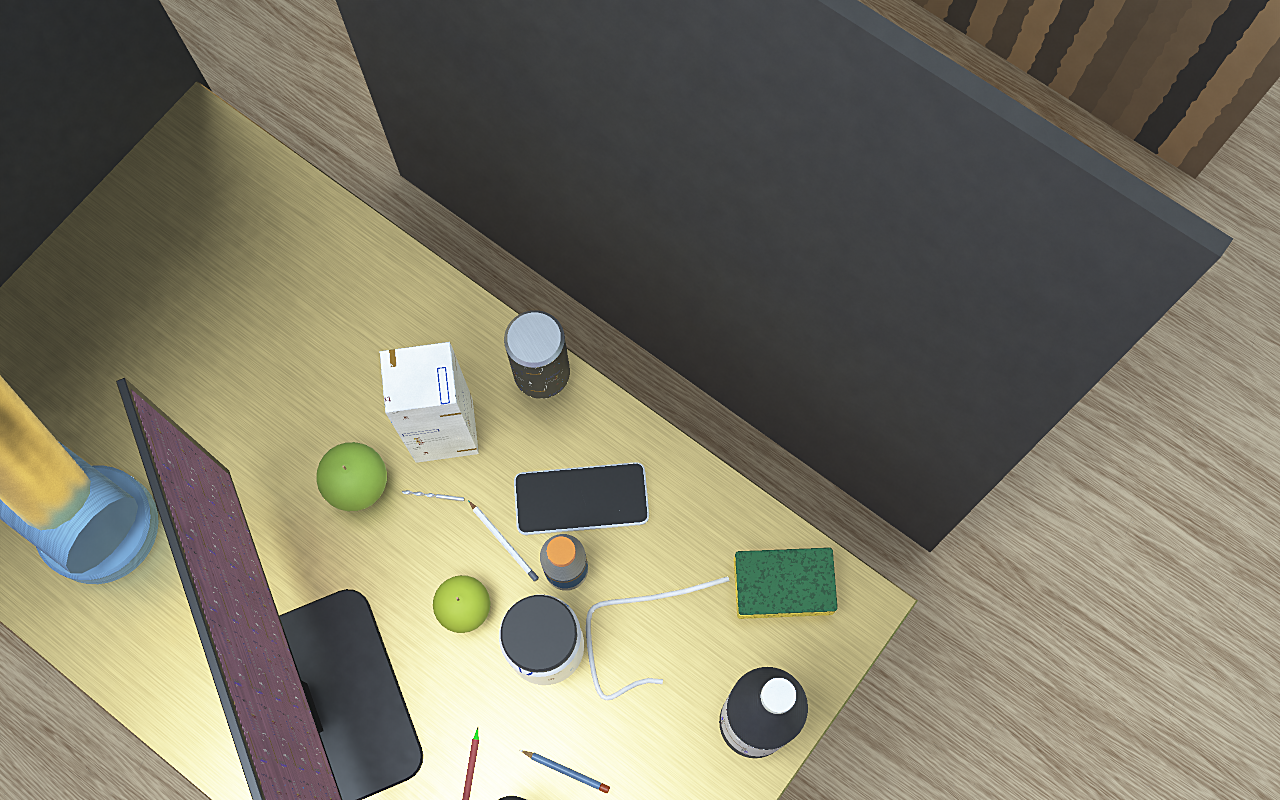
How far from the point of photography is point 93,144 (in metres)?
1.674

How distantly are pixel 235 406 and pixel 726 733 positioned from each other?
2.220 ft

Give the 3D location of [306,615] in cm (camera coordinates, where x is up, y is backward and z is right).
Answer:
(-23.7, -156.2, -36.7)

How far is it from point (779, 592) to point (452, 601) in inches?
13.92

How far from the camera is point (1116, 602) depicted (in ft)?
7.402

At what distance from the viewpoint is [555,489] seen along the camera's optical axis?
160.5 centimetres

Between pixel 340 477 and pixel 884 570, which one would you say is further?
pixel 884 570

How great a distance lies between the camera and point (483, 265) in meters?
2.432

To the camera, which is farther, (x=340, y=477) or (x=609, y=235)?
(x=609, y=235)

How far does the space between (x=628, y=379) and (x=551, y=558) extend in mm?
912

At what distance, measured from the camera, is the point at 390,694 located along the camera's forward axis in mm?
1536

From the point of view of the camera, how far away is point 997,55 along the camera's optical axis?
2.549 m

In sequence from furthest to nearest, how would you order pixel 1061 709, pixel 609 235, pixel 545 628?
pixel 1061 709
pixel 609 235
pixel 545 628

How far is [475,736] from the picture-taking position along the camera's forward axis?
60.09 inches

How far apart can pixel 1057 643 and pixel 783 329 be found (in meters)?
0.755

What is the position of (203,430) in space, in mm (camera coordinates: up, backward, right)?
(-35, -1636, -504)

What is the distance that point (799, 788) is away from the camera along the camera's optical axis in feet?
7.131

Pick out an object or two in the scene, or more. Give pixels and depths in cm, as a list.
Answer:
- can (537, 354): 153.3 cm
- bottle (763, 712): 128.9 cm
